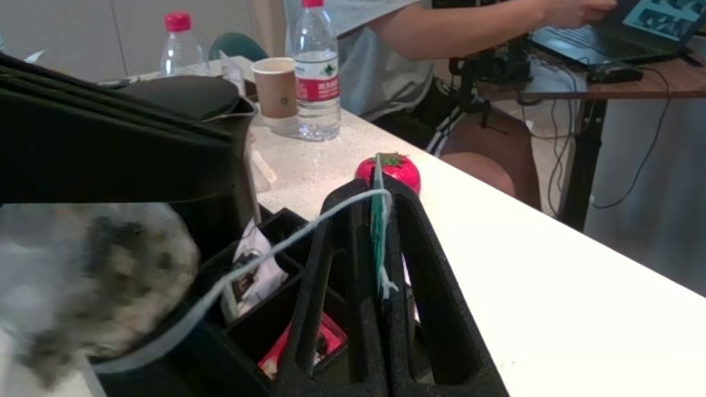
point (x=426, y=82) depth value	1.50 meters.
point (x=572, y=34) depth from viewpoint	1.47 meters.
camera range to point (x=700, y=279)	1.70 meters.
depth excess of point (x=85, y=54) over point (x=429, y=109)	0.52 meters.
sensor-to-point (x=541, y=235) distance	0.65 meters.
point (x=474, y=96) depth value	1.41 meters.
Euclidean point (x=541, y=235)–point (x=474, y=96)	0.81 meters.
